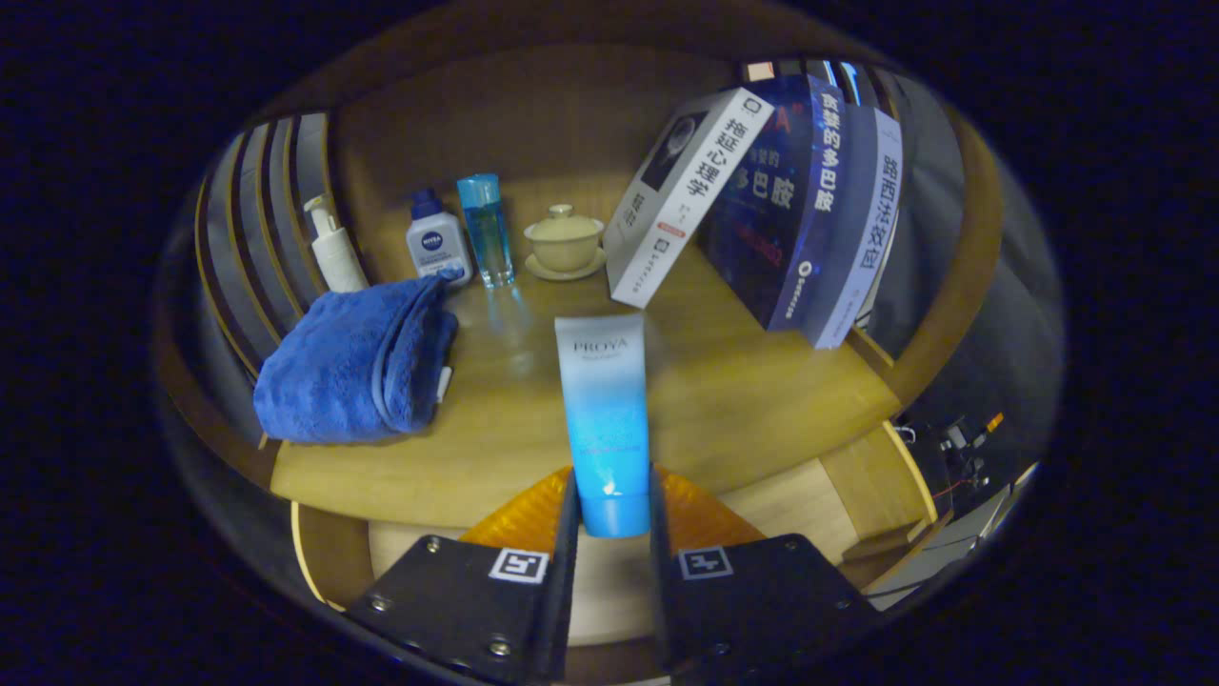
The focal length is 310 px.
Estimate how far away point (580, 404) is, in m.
0.126
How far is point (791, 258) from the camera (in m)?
0.200
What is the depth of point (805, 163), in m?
0.147
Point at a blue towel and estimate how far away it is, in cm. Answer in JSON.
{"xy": [353, 406], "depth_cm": 13.7}
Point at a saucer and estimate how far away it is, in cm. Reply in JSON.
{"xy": [535, 268], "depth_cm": 30.9}
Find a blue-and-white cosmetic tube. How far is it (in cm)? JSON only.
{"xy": [598, 339], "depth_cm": 12.3}
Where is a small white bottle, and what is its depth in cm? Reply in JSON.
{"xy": [433, 234], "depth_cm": 26.2}
